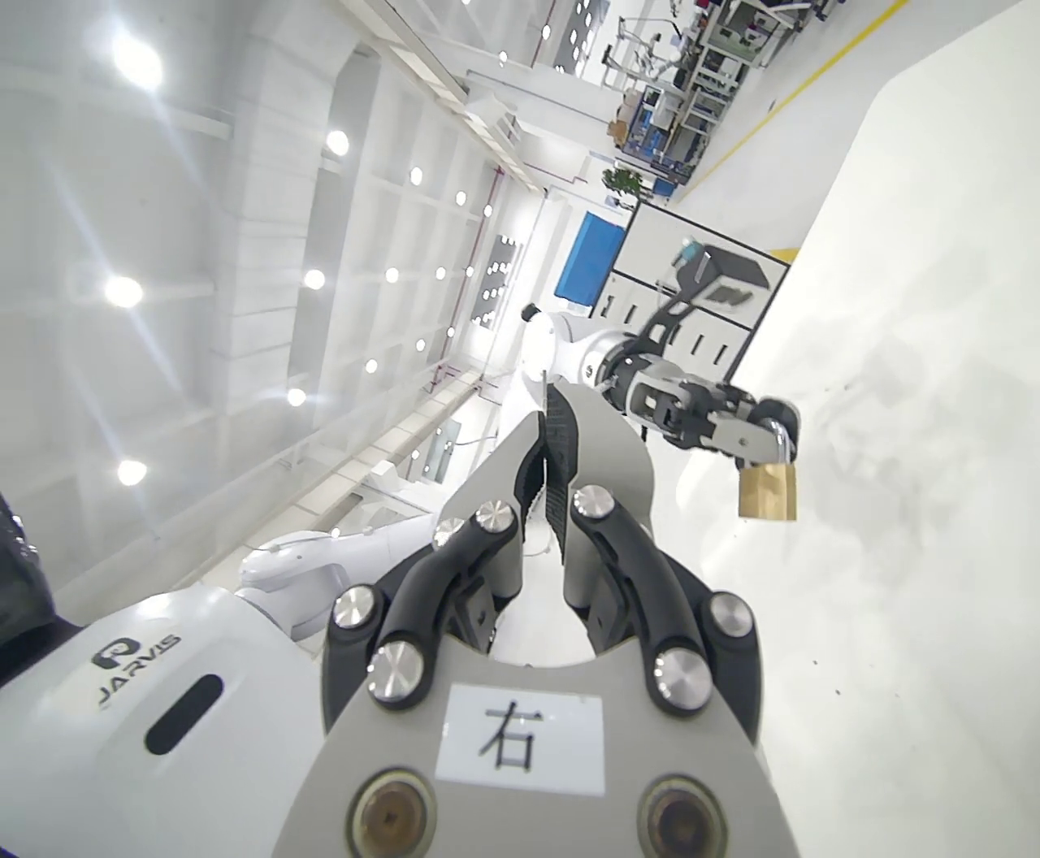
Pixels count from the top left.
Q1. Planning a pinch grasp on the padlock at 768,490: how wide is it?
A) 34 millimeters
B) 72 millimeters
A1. A)

